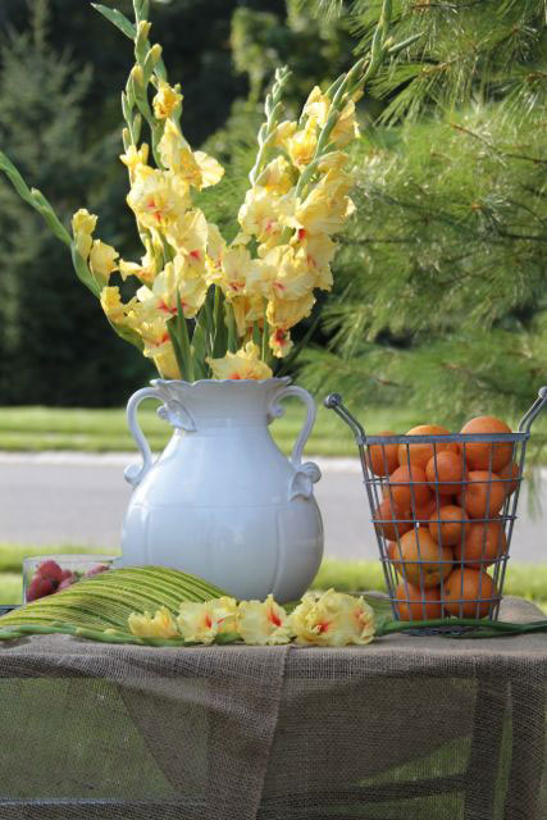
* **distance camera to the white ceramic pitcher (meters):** 2.60
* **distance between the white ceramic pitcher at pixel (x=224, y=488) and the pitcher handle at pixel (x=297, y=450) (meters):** 0.16
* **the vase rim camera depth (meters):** 2.63
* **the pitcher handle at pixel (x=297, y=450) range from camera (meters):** 2.72
